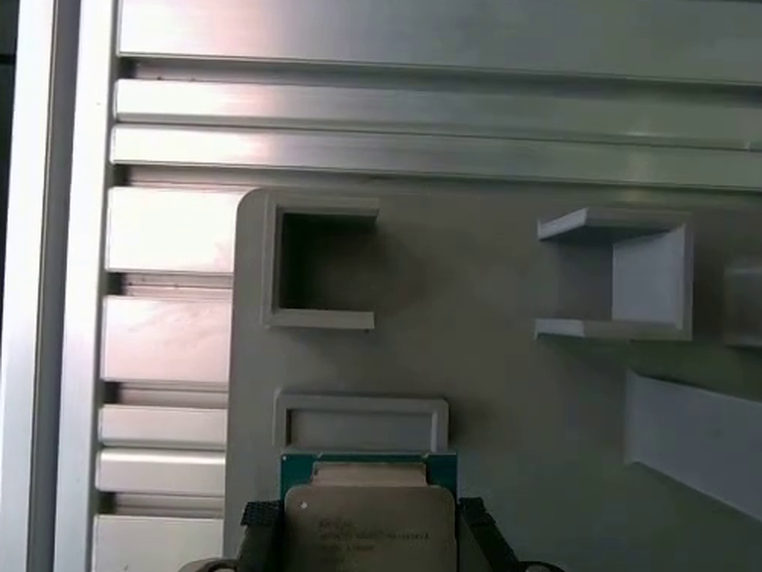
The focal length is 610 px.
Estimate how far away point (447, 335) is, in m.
0.214
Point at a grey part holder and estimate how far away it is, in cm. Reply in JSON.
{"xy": [636, 285], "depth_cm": 19.9}
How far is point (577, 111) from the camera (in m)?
0.224
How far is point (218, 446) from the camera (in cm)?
21.9
